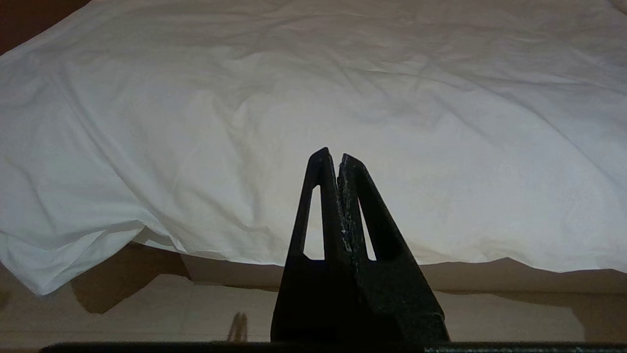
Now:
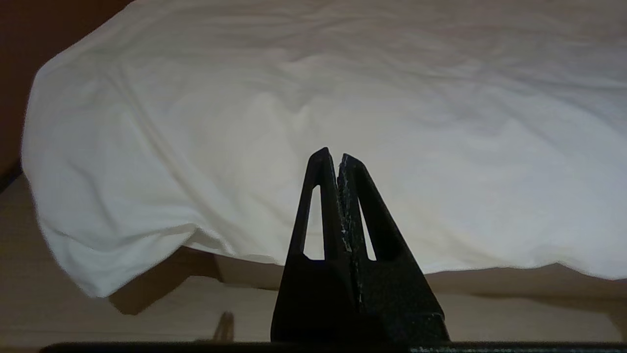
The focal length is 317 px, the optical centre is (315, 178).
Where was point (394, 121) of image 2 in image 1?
[332, 117]
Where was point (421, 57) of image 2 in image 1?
[369, 53]
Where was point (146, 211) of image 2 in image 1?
[88, 208]
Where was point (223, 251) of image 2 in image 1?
[176, 248]
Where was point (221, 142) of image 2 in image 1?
[162, 139]
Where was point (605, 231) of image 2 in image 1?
[544, 225]
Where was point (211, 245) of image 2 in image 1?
[164, 242]
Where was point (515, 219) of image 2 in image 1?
[455, 214]
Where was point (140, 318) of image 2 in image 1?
[106, 317]
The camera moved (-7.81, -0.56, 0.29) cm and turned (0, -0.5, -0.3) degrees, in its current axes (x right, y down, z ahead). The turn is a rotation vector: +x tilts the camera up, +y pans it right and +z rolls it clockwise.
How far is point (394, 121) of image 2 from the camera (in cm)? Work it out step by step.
Match in image 1: (332, 117)
Lens distortion: small
With the camera's turn undone = (332, 117) rotated by (0, 0.5, 0.3) degrees = (335, 117)
Parallax in x = 335 − 394 = -59 px
Pixels from centre = 335 − 315 = 20 px
Depth = (focal length × move right − pixels from centre × move ahead) / parallax = (317 × (-7.81) − 20 × 0.29) / (-59) = (-2475.77 − 5.8) / (-59) = -2481.57 / (-59) = 42.1 cm
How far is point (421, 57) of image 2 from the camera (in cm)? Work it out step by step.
Match in image 1: (369, 53)
Lens distortion: small
With the camera's turn undone = (369, 53) rotated by (0, 0.5, 0.3) degrees = (373, 53)
Parallax in x = 373 − 421 = -48 px
Pixels from centre = 373 − 315 = 58 px
Depth = (focal length × move right − pixels from centre × move ahead) / parallax = (317 × (-7.81) − 58 × 0.29) / (-48) = (-2475.77 − 16.82) / (-48) = -2492.59 / (-48) = 51.9 cm
